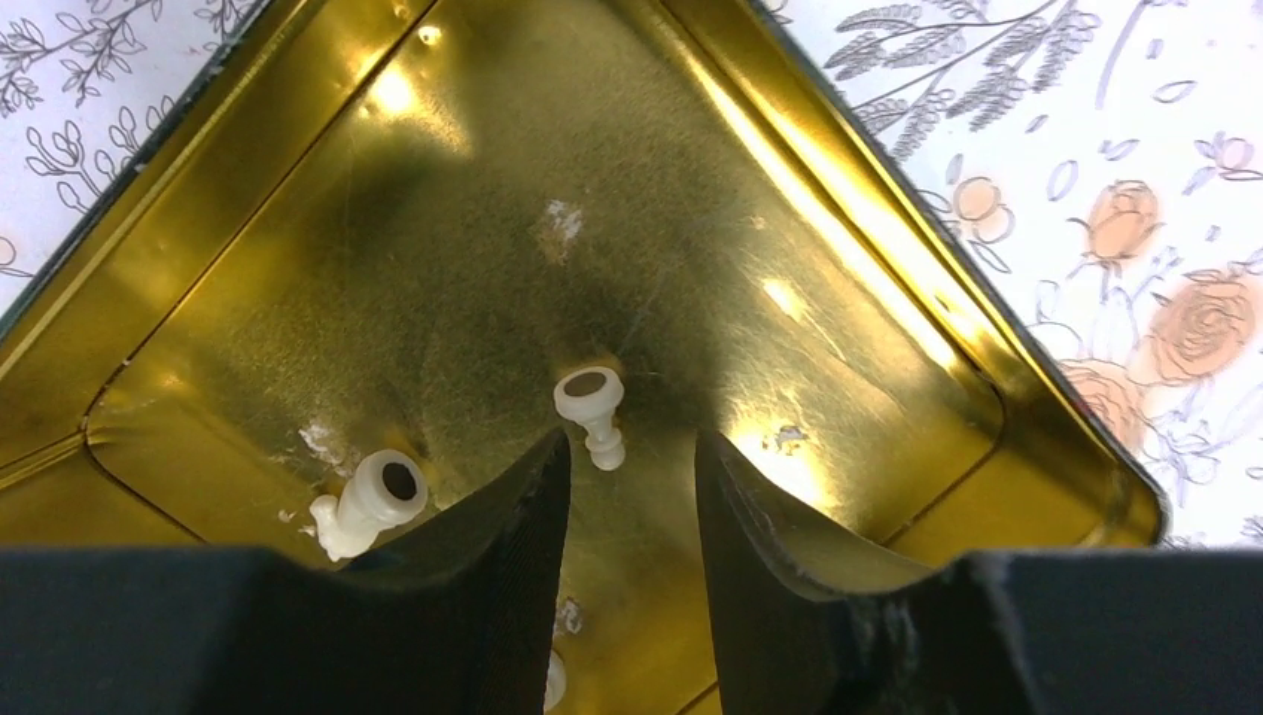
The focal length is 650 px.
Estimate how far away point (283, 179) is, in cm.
13.8
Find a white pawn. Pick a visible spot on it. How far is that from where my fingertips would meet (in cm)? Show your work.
Where the fingertips would meet: at (634, 444), depth ≈ 14.9 cm
White pawn: at (586, 393), depth ≈ 14.4 cm
Ahead = object depth - fingertip depth = 14.4 - 14.9 = -0.5 cm
Right of the fingertips ≈ -1.1 cm
Down from the fingertips ≈ -1.2 cm
Total distance = √(ahead² + right² + down²) = √((-0.5)² + (-1.1)² + (-1.2)²) = 1.7 cm
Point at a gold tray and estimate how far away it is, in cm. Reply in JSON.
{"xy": [475, 194], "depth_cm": 14.2}
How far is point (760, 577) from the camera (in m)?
0.07
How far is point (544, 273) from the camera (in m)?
0.15
